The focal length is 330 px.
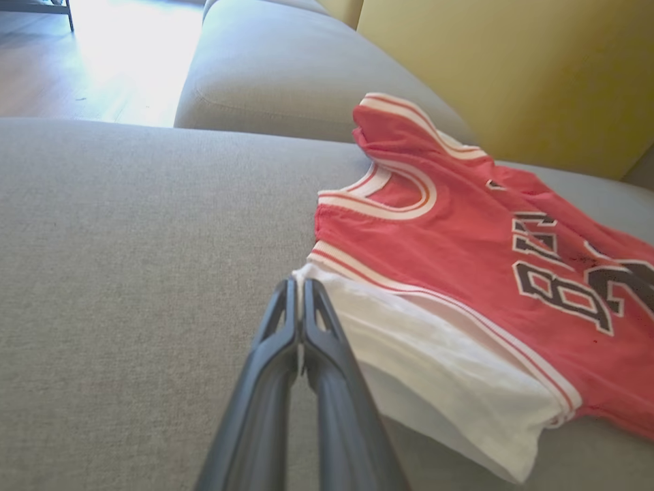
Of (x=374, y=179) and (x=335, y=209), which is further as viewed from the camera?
(x=374, y=179)

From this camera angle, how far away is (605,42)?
1.856 feet

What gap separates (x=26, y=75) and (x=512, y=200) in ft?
5.65

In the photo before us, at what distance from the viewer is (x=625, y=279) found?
0.25 meters

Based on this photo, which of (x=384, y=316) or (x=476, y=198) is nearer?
(x=384, y=316)

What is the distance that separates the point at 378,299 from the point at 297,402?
0.199 feet

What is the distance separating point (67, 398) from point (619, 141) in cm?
91.2

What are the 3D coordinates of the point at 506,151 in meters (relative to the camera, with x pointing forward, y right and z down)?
(0.692, 0.354, -0.186)

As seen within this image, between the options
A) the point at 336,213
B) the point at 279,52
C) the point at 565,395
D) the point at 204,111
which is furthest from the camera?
the point at 279,52

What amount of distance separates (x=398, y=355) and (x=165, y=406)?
0.336 feet

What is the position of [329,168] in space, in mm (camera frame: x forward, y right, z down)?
(329, 2, -75)

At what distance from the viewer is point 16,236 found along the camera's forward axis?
181 mm

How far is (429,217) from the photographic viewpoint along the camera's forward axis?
27.3 centimetres

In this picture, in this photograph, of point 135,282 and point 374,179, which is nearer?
point 135,282

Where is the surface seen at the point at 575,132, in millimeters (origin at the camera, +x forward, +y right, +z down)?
(656, 463, -211)

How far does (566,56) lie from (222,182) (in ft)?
2.11

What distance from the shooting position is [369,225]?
249 mm

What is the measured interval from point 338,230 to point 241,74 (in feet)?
1.51

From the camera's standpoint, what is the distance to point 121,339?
0.15m

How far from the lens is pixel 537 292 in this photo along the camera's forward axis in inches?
9.33

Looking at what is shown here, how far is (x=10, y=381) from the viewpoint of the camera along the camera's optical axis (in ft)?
0.41

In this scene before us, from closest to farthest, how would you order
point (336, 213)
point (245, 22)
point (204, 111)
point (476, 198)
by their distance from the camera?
point (336, 213), point (476, 198), point (204, 111), point (245, 22)

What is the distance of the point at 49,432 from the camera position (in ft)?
0.38
